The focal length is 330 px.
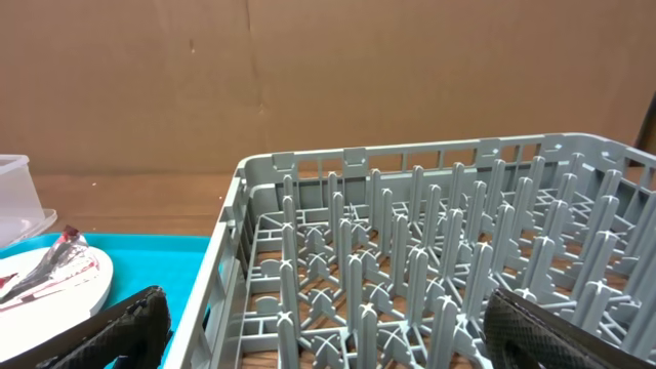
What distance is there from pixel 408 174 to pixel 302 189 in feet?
0.48

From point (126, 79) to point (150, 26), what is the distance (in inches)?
4.16

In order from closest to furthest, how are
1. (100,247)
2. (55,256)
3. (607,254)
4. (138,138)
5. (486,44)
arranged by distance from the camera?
(607,254), (55,256), (100,247), (486,44), (138,138)

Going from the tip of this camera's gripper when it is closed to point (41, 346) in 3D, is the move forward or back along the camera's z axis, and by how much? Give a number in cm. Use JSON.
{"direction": "back", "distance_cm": 3.4}

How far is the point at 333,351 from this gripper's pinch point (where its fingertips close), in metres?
0.18

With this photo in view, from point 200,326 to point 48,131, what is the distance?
0.65m

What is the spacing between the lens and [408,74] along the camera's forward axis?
555 millimetres

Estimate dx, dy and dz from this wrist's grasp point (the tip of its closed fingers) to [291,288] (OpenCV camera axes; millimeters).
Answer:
(-26, 48, 165)

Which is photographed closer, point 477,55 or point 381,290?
point 381,290

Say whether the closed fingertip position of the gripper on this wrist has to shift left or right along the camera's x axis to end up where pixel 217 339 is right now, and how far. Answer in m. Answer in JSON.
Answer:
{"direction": "left", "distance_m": 0.075}

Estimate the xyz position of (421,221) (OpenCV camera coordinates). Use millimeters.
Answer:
(129, 52, 444)

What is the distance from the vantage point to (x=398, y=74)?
0.56 meters

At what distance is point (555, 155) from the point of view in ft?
1.56

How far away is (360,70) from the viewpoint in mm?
556

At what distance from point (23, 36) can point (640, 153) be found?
3.043 feet

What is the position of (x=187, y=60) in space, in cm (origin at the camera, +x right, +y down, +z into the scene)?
(-23.5, -20.7, 56.2)

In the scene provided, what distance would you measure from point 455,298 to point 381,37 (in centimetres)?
40.8

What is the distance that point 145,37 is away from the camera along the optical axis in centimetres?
54.9

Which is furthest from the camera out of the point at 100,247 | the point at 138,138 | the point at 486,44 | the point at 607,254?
the point at 138,138

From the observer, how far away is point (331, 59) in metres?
0.55

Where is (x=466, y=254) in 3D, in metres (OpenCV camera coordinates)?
(0.154, 0.078, 0.360)

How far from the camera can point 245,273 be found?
1.155 feet

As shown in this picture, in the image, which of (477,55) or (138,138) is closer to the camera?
(477,55)

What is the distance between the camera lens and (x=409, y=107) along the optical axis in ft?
1.90

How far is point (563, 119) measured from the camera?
0.57 meters

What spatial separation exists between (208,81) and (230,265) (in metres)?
0.39

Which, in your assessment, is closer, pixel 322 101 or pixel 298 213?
pixel 298 213
